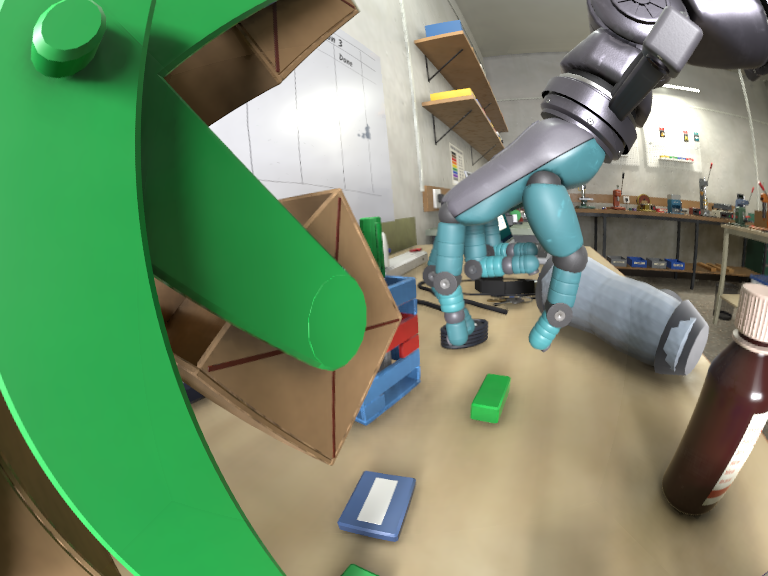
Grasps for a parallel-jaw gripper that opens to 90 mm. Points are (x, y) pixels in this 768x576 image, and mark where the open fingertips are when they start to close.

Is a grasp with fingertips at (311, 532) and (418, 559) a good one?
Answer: No

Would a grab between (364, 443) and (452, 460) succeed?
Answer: No

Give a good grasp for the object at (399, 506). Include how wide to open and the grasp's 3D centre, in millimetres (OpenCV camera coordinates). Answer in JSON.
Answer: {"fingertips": [[332, 496], [430, 514]], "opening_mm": 53, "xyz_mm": [-2, 111, 133]}

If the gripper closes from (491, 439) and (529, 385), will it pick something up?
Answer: No

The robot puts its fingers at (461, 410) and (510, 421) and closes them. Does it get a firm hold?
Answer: Yes

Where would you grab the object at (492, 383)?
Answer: [[464, 397], [519, 406]]

